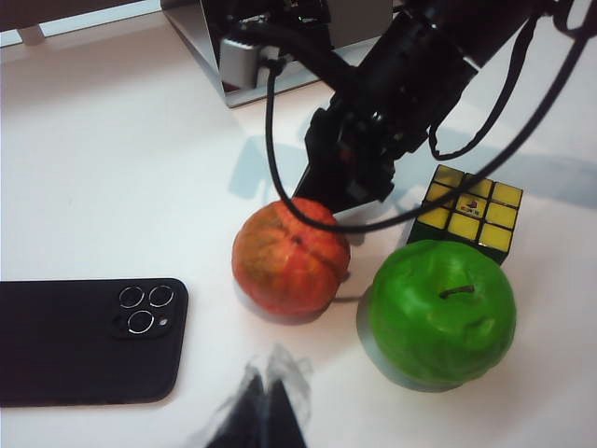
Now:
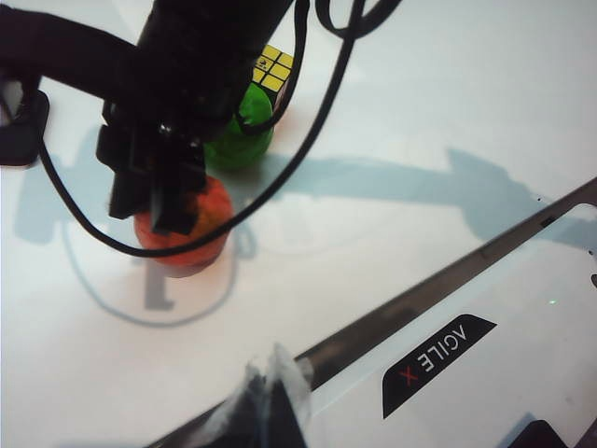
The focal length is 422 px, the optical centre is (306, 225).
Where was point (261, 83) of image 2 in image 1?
[478, 242]
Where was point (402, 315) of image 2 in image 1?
out of view
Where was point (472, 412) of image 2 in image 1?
out of view
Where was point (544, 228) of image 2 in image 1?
out of view
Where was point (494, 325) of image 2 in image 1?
out of view
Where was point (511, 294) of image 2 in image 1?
out of view
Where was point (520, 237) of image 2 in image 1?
out of view
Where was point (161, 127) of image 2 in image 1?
moved
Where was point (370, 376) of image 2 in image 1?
out of view
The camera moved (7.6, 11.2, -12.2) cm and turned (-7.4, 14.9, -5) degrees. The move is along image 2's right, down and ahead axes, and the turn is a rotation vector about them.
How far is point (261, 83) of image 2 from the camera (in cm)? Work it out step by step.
Match in image 1: (478, 242)
Lens distortion: small
With the camera's turn undone = (478, 242) rotated by (7.4, -14.9, 5) degrees = (360, 197)
Shift in y = 197 - 83 = 114 px
Pixels from centre = 197 - 225 = -28 px
Depth = (focal length * move down - pixels from centre * move ahead) / shift = (422 * 11.2 - (-28) * (-12.2)) / 114 = (4726.4 - 341.6) / 114 = 4384.8 / 114 = 38.5 cm
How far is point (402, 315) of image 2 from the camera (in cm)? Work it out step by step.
Match in image 1: out of view, so can't triangulate
Depth ≈ 38.6 cm
